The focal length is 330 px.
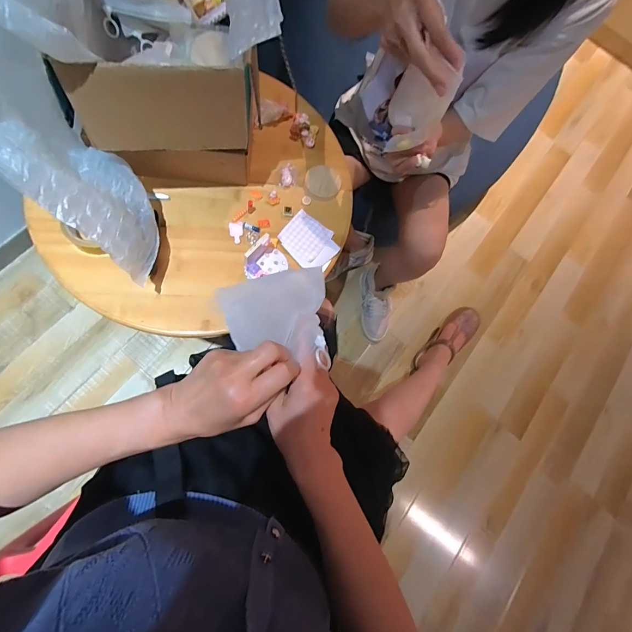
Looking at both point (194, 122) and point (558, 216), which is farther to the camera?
point (558, 216)

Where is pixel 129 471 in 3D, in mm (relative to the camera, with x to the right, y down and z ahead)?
(-229, 191, 396)

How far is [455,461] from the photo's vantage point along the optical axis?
3.507ft

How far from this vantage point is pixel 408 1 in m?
0.365

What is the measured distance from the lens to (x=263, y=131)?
0.635 meters

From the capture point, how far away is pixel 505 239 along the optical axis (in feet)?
4.141

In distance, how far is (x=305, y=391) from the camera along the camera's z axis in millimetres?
344

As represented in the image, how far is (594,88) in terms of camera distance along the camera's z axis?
1.465 metres

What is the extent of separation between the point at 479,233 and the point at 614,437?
81.5 centimetres

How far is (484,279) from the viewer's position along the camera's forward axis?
48.45 inches

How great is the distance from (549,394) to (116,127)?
1.350m

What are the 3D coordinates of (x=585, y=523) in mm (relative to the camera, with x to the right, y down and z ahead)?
(841, 650, 1062)

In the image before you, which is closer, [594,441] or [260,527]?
[260,527]

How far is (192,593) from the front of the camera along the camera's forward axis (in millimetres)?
228

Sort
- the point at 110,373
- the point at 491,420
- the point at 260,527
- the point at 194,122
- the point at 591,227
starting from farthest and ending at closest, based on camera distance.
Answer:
the point at 591,227 → the point at 491,420 → the point at 110,373 → the point at 194,122 → the point at 260,527

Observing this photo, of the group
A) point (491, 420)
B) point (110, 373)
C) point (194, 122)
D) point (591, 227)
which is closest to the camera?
point (194, 122)

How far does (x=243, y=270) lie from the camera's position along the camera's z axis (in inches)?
22.24

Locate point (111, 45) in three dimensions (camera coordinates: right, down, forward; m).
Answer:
(-0.324, -0.428, 0.507)

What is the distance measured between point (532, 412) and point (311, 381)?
3.546 ft

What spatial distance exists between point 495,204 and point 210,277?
1190mm

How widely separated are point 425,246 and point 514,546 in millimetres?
990

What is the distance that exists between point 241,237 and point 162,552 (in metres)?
0.460

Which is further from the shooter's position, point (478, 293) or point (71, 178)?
point (478, 293)
